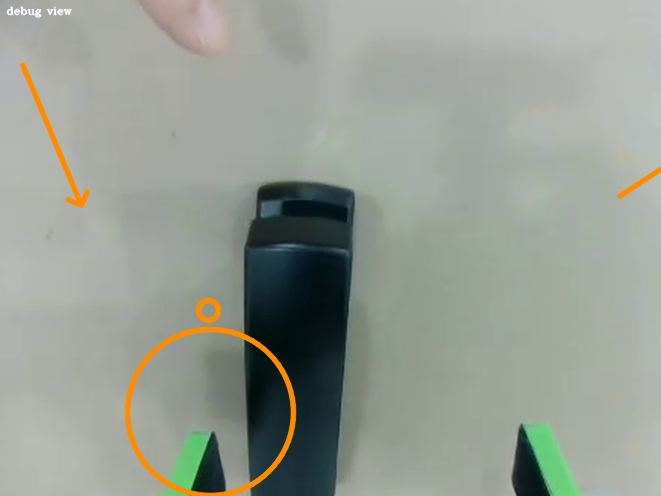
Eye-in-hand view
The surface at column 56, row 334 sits 192 mm from the camera.
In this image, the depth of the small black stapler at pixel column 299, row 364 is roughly 142 mm.
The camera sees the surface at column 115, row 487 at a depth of 205 mm.
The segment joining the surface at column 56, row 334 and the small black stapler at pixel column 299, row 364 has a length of 110 mm.
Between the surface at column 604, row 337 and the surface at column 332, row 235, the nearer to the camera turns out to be the surface at column 332, row 235.
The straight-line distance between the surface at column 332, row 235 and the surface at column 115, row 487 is 154 mm.
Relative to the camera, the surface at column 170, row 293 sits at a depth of 190 mm.
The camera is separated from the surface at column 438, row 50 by 176 mm.
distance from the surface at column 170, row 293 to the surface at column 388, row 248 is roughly 79 mm
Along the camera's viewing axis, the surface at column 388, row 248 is 189 mm out.
